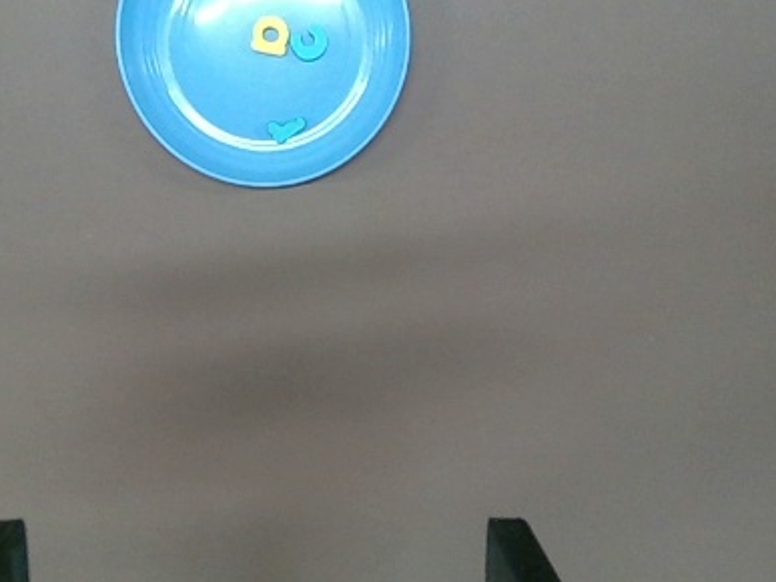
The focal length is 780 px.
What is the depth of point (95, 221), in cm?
56.7
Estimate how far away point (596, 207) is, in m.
0.570
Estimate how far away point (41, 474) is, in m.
0.607
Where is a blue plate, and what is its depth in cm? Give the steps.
Position in the image: (265, 13)
Endpoints: (117, 35), (410, 35)
Size in pixels = 410 - 117 = 293 px
Physical size: about 19.8 cm
Distance = focal length * physical size / size in pixels = 780 * 19.8 / 293 = 52.7 cm
